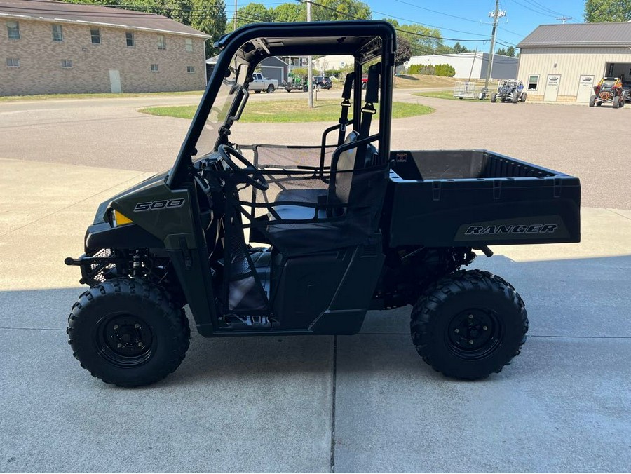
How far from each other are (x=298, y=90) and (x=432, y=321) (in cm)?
3843

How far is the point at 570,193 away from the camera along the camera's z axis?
2891mm

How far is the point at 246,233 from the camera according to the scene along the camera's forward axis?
17.3 feet

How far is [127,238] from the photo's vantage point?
2838 mm

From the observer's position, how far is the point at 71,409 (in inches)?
113

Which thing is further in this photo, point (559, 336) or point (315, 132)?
point (315, 132)

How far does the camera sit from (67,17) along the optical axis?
35906 mm

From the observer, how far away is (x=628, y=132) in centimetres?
1688

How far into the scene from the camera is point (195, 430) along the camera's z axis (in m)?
2.70

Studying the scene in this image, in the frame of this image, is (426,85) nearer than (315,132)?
No

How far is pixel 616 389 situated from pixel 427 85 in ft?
196

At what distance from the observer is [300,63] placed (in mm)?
5148

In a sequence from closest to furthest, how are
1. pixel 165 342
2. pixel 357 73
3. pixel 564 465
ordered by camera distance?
pixel 564 465 → pixel 165 342 → pixel 357 73

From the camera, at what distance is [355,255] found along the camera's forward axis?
2.90m

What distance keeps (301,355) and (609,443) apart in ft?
6.04

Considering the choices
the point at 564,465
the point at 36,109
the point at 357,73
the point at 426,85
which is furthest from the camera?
the point at 426,85

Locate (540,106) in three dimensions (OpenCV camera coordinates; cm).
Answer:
(1350, -779, 3014)

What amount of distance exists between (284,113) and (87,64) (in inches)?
966

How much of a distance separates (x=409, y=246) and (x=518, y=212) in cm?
67

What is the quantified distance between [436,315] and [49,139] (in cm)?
1356

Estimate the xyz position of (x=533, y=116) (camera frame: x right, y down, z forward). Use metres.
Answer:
(10.13, -5.61, 23.34)

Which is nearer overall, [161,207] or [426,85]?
[161,207]

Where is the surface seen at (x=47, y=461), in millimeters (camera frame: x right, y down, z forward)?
(-1315, 1102, 2469)
